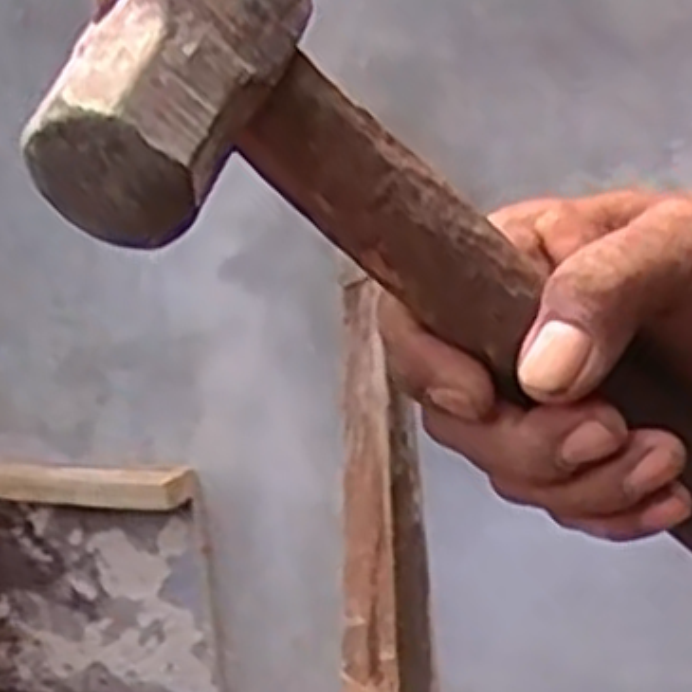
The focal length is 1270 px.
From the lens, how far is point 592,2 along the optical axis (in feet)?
4.340

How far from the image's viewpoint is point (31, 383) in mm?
1651

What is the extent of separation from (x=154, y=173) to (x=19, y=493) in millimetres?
1506

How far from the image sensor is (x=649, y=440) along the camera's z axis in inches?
12.76

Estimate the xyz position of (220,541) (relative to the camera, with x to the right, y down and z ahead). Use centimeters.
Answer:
(-15.9, 24.8, 159.4)

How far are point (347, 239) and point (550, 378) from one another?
5.9cm

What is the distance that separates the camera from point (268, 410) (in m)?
1.584

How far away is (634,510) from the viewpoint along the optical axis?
0.336m

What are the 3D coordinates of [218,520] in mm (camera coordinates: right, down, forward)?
(-160, 220, 1588)

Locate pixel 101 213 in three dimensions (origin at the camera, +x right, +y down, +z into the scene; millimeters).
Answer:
(-50, -26, 267)

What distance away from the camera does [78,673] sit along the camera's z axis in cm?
174.3

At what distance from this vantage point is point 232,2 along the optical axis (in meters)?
0.279

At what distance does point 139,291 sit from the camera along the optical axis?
1.602 m

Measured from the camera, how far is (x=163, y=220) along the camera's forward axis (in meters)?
0.267
